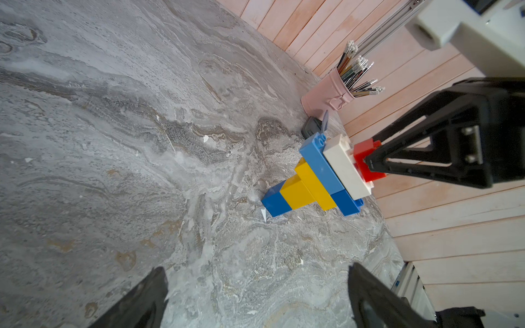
Q: Is the gap between the fingertips and the red lego brick @ (365, 147) smaller than 8 centimeters? (yes/no)
A: No.
